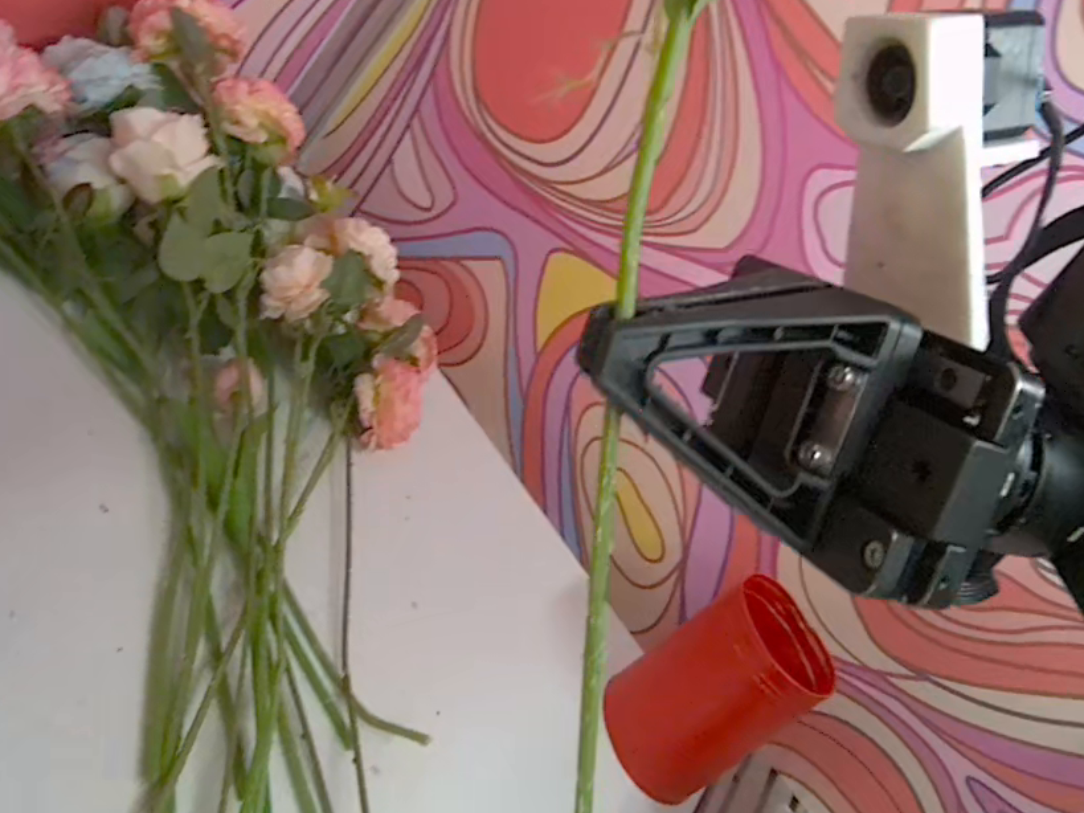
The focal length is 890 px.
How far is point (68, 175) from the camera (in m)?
0.586
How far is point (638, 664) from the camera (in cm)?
71.7
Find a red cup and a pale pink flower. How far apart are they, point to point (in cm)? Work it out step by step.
Red cup: pixel (737, 671), depth ≈ 64.1 cm
Pale pink flower: pixel (164, 147), depth ≈ 58.6 cm
Offset in the image plane ≈ 51.5 cm
Depth offset = 64.1 - 58.6 = 5.5 cm
Distance = √(offset in the image plane² + depth offset²) = √(51.5² + 5.5²) = 51.8 cm
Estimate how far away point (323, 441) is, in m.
0.671
